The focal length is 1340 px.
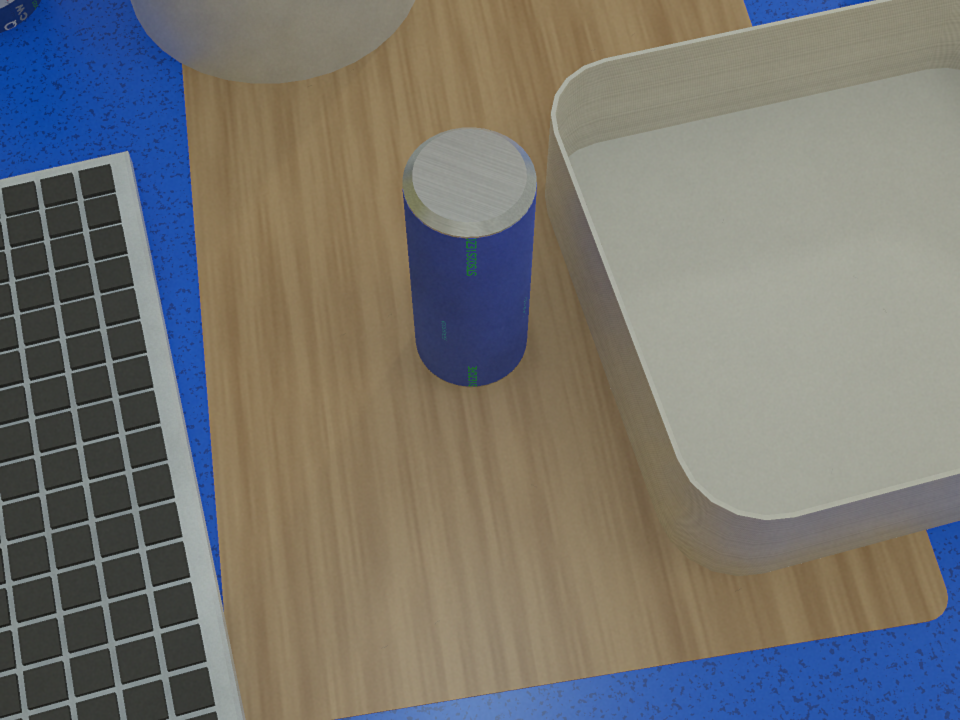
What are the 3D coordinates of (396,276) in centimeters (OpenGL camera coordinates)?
(-4.1, 4.1, -66.1)

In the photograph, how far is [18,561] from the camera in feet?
1.882

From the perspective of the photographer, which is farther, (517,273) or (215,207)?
(215,207)

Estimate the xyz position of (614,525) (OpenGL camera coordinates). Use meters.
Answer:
(0.060, -0.074, -0.599)

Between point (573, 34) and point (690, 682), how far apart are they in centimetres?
35.9

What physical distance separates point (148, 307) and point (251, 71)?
0.152 m

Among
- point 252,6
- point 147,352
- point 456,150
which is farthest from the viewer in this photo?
point 252,6

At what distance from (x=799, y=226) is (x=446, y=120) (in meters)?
0.191

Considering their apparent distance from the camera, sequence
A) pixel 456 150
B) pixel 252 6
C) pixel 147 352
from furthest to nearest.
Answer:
pixel 252 6 > pixel 147 352 > pixel 456 150

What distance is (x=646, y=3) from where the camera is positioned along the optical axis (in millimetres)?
747

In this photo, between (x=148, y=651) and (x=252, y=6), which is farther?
(x=252, y=6)

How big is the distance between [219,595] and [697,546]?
0.678ft

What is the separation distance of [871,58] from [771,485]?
0.799ft

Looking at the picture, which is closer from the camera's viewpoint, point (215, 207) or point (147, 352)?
point (147, 352)

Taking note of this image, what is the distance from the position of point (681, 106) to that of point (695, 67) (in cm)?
2.9

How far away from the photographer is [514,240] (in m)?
0.531

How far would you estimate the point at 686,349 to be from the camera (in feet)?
2.093

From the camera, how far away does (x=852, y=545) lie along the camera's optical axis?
1.928ft

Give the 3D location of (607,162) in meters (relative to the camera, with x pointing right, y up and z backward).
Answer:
(0.066, 0.102, -0.691)

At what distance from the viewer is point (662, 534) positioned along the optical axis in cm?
59.7

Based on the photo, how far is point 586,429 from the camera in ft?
2.038

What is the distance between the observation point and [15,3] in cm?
72.1

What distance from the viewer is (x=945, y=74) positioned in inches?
28.28
